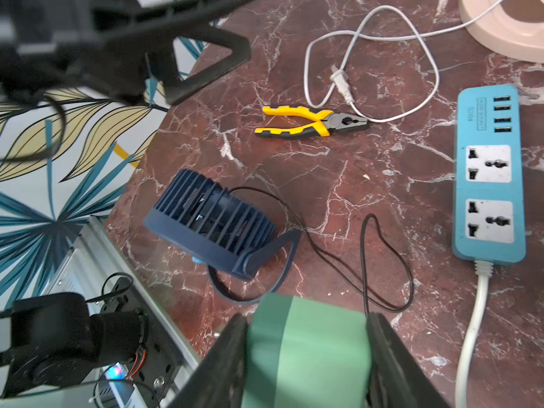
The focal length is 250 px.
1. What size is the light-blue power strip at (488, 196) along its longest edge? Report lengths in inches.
Roughly 6.3 inches.
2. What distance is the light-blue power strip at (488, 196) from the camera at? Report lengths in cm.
21.9 centimetres from the camera.
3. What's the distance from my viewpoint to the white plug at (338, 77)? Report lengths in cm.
The camera is 34.8 centimetres from the white plug at (338, 77).
